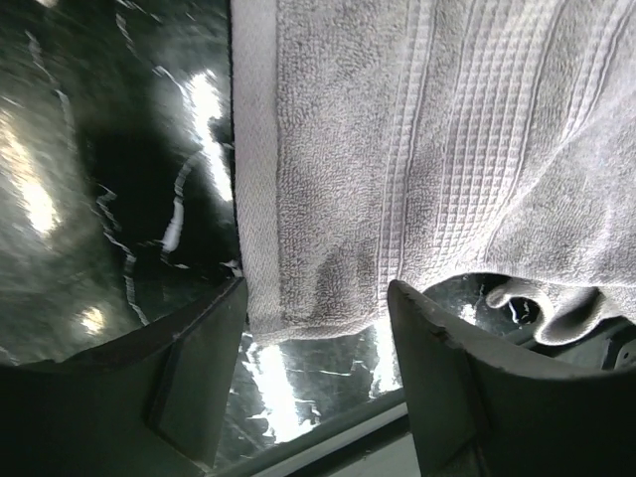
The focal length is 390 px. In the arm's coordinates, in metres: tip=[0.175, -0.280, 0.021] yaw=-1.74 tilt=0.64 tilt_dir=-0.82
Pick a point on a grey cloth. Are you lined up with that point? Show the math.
Grey cloth: at (427, 141)
Going straight down, the gripper lands at: (303, 280)
Offset right in the picture ≈ 0.049 m
Offset up in the picture ≈ 0.054 m
Picture right, in the arm's axes = (cos(yaw), sin(yaw)) = (cos(-1.74), sin(-1.74)) = (-0.168, -0.986)
Picture up, in the arm's axes = (-sin(yaw), cos(yaw)) = (0.986, -0.168)
Move = offset right · picture right + offset up · picture up = 0.049 · (-0.168, -0.986) + 0.054 · (0.986, -0.168) = (0.045, -0.057) m
Goal = tip + move = (0.175, -0.280) + (0.045, -0.057) = (0.220, -0.337) m
Distance to move = √(0.045² + (-0.057)²) = 0.073 m
Lined up (within 0.02 m)? 0.073 ≥ 0.02, so no
